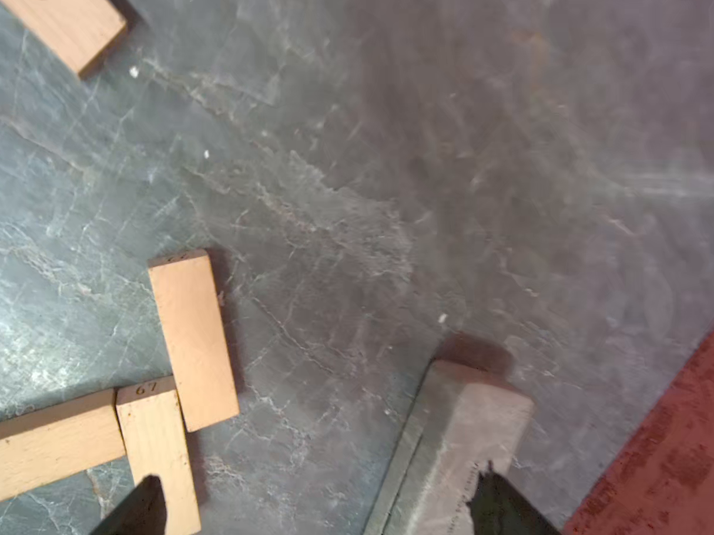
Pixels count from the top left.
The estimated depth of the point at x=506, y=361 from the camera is twenty-nine centimetres.
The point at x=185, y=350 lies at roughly sixteen centimetres from the camera.
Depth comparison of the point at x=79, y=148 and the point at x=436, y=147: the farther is the point at x=436, y=147.
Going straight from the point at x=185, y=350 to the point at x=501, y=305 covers twenty-one centimetres.
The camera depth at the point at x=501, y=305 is twenty-eight centimetres.
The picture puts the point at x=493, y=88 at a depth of twenty-four centimetres.
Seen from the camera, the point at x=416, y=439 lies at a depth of twenty-four centimetres.
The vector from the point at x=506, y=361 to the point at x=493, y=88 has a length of seventeen centimetres.
